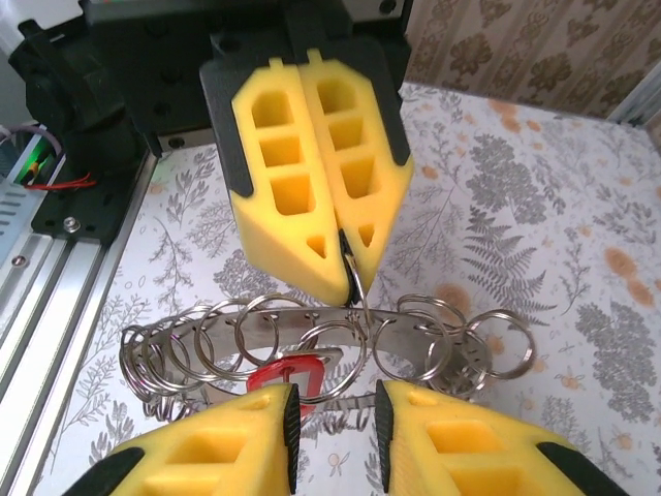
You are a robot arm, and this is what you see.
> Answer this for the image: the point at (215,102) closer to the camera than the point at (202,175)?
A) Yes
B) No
A) Yes
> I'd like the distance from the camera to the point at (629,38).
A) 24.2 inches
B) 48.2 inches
A) 24.2 inches
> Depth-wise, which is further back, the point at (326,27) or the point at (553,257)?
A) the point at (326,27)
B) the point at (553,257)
B) the point at (553,257)
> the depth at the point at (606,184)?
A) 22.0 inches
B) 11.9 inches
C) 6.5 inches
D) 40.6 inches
A) 22.0 inches
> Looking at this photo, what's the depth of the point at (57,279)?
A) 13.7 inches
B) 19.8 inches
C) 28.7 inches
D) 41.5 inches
A) 13.7 inches
